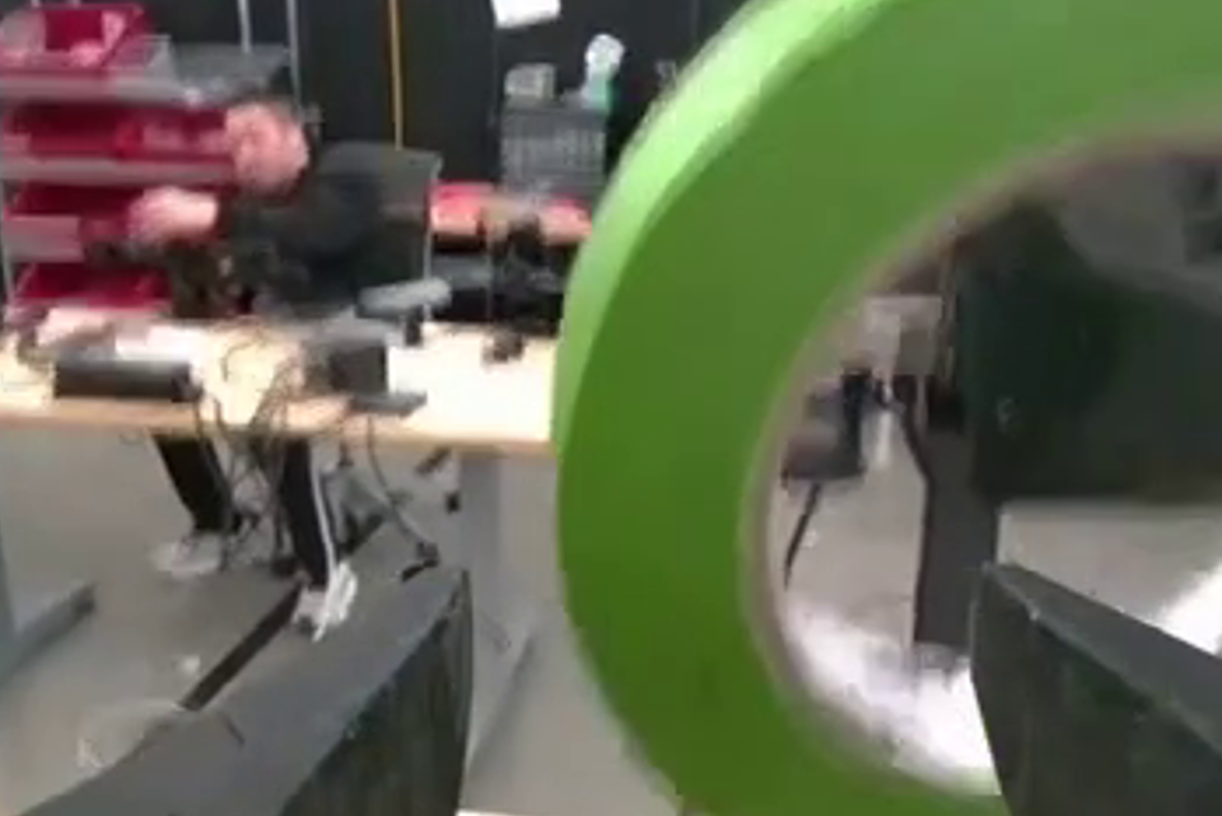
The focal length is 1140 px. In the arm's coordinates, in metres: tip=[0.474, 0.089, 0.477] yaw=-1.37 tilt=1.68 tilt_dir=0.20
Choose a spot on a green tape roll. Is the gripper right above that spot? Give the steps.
Green tape roll: at (1083, 15)
Spot straight below the gripper: (734, 625)
Error right in the picture ≈ 0.027 m
Error up in the picture ≈ -0.002 m
Picture right, in the arm's axes = (cos(yaw), sin(yaw)) = (cos(-1.37), sin(-1.37)) = (0.199, -0.980)
Picture up, in the arm's axes = (-sin(yaw), cos(yaw)) = (0.980, 0.199)
Move = error right × picture right + error up × picture up = 0.027 × (0.199, -0.980) + (-0.002) × (0.980, 0.199) = (0.003, -0.027) m
New position = tip + move = (0.474, 0.089) + (0.003, -0.027) = (0.477, 0.062) m
Length of the move = √(0.003² + (-0.027)²) = 0.027 m
Lined up (within 0.02 m)? 0.027 ≥ 0.02, so no
